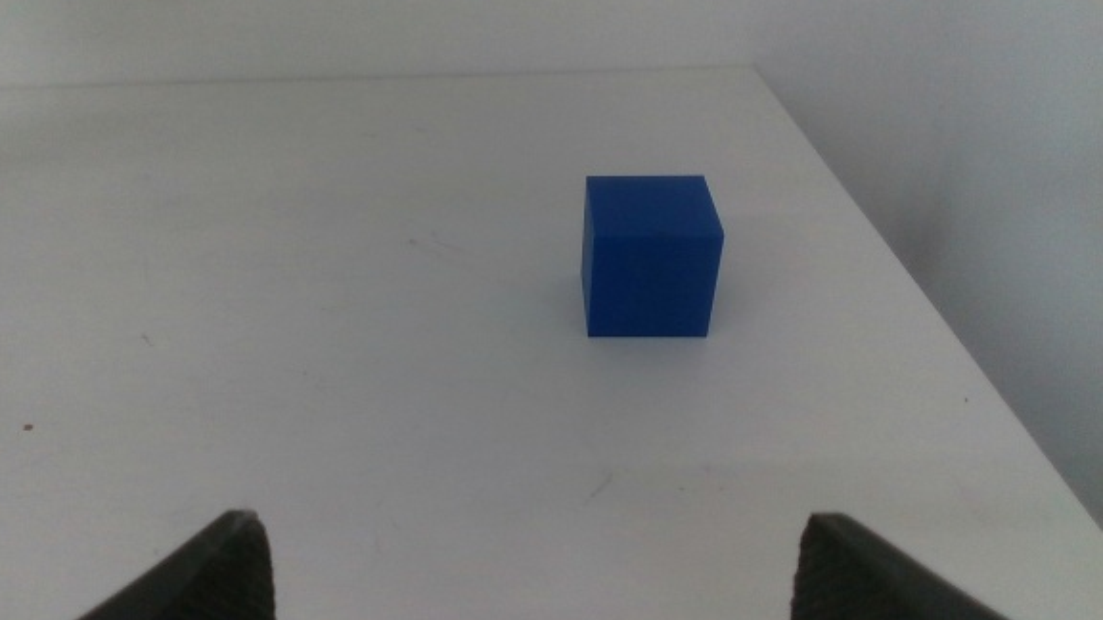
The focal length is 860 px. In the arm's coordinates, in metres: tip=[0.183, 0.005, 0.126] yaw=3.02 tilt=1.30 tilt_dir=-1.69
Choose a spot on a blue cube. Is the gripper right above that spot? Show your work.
Blue cube: at (653, 234)
Going straight down, the gripper lands: below the image
Error right in the image ≈ 0.058 m
Error up in the image ≈ 0.222 m
Image right, in the arm's axes = (cos(yaw), sin(yaw)) = (cos(3.02), sin(3.02)) = (-0.993, 0.121)
Image up, in the arm's axes = (-sin(yaw), cos(yaw)) = (-0.121, -0.993)
Move = error right × image right + error up × image up = 0.058 × (-0.993, 0.121) + 0.222 × (-0.121, -0.993) = (-0.084, -0.213) m
Goal = tip + move = (0.183, 0.005) + (-0.084, -0.213) = (0.099, -0.208) m
Length of the move = √((-0.084)² + (-0.213)²) = 0.229 m
Lined up (within 0.02 m)? 0.229 ≥ 0.02, so no
